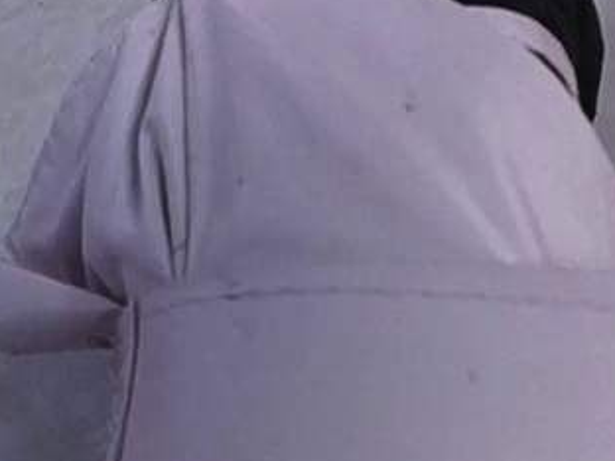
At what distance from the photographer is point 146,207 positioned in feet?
0.246

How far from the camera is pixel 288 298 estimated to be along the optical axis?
0.065m

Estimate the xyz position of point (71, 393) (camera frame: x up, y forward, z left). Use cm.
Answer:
(-4.4, 17.9, 6.4)

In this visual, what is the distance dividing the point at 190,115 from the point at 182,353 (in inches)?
1.06

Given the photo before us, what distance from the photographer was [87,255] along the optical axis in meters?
0.079

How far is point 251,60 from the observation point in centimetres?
7.7

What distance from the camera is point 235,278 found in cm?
6.8

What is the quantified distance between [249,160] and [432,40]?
1.01 inches

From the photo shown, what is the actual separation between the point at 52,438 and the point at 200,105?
130mm

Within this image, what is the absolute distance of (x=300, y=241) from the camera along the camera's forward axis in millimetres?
68

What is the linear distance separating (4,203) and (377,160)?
0.194 metres

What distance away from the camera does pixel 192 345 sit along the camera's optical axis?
6.8 cm

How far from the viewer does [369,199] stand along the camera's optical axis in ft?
0.225

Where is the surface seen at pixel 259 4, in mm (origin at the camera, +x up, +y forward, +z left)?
(27, 81, 6)

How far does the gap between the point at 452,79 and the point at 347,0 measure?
0.052ft

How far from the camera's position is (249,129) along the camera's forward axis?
7.4cm

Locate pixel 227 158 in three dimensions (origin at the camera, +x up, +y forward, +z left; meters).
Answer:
(0.008, 0.073, 0.008)
